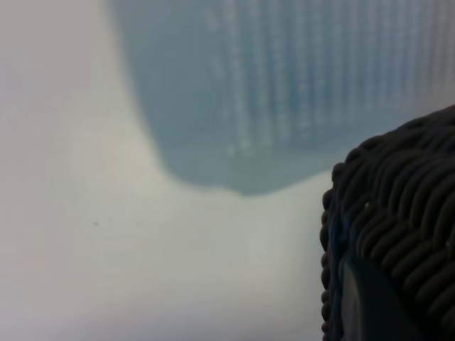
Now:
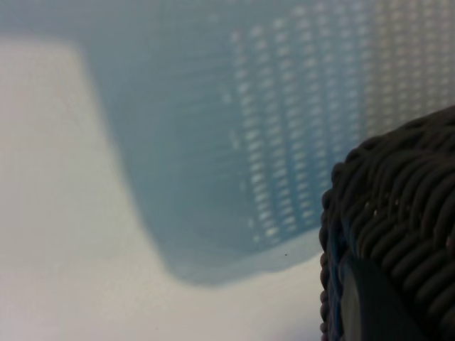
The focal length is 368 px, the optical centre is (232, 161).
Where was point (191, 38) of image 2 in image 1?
out of view
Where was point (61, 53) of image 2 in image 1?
out of view
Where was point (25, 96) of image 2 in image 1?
out of view
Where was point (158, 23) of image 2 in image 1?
out of view
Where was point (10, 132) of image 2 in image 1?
out of view
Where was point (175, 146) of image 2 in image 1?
out of view
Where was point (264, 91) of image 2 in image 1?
out of view
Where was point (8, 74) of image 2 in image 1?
out of view
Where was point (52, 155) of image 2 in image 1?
out of view
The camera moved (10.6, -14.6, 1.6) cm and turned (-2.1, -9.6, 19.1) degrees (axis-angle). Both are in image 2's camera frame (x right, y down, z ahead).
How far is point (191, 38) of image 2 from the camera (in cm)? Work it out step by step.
In image 1: out of view, so can't triangulate
Depth ≈ 18.9 cm
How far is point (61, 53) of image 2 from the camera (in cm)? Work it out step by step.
In image 1: out of view, so can't triangulate
Depth ≈ 17.0 cm
